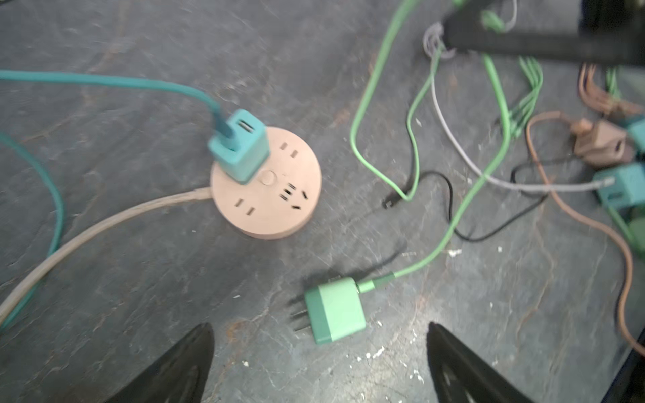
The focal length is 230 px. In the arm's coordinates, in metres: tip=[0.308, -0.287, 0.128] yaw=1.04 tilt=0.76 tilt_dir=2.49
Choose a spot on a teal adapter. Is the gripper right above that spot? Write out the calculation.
Teal adapter: at (241, 146)
Spot straight below the gripper: (305, 305)
Gap right in the image ≈ -0.051 m
Gap up in the image ≈ 0.109 m
Image right, in the arm's axes = (cos(yaw), sin(yaw)) = (cos(1.04), sin(1.04)) = (0.506, 0.862)
Image up, in the arm's axes = (-sin(yaw), cos(yaw)) = (-0.862, 0.506)
Move = gap right * image right + gap up * image up = -0.051 * (0.506, 0.862) + 0.109 * (-0.862, 0.506) = (-0.120, 0.011) m
Target = tip + move = (0.308, -0.287) + (-0.120, 0.011) = (0.188, -0.276) m
Length of the move = sqrt((-0.120)^2 + 0.011^2) = 0.121 m
Lined up (within 0.02 m)? 0.121 >= 0.02, so no
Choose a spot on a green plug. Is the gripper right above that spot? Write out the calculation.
Green plug: at (335, 310)
Spot straight below the gripper: (305, 305)
Gap right in the image ≈ 0.024 m
Gap up in the image ≈ -0.004 m
Image right, in the arm's axes = (cos(yaw), sin(yaw)) = (cos(1.04), sin(1.04)) = (0.506, 0.862)
Image up, in the arm's axes = (-sin(yaw), cos(yaw)) = (-0.862, 0.506)
Move = gap right * image right + gap up * image up = 0.024 * (0.506, 0.862) + (-0.004) * (-0.862, 0.506) = (0.016, 0.019) m
Target = tip + move = (0.308, -0.287) + (0.016, 0.019) = (0.324, -0.268) m
Length of the move = sqrt(0.016^2 + 0.019^2) = 0.025 m
Lined up (within 0.02 m)? 0.025 >= 0.02, so no
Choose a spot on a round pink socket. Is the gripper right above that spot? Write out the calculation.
Round pink socket: at (276, 195)
Spot straight below the gripper: (305, 305)
Gap right in the image ≈ -0.028 m
Gap up in the image ≈ 0.089 m
Image right, in the arm's axes = (cos(yaw), sin(yaw)) = (cos(1.04), sin(1.04)) = (0.506, 0.862)
Image up, in the arm's axes = (-sin(yaw), cos(yaw)) = (-0.862, 0.506)
Move = gap right * image right + gap up * image up = -0.028 * (0.506, 0.862) + 0.089 * (-0.862, 0.506) = (-0.091, 0.021) m
Target = tip + move = (0.308, -0.287) + (-0.091, 0.021) = (0.217, -0.266) m
Length of the move = sqrt((-0.091)^2 + 0.021^2) = 0.093 m
Lined up (within 0.02 m)? 0.093 >= 0.02, so no
